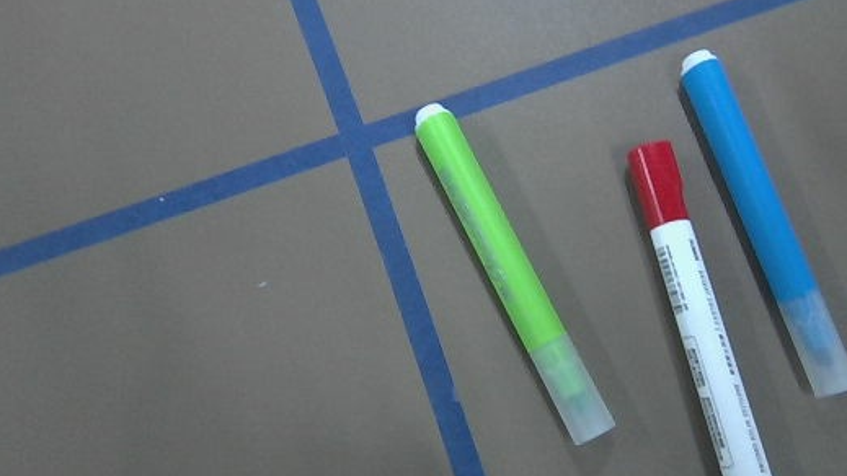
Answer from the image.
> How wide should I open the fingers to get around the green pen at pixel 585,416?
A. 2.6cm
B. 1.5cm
B. 1.5cm
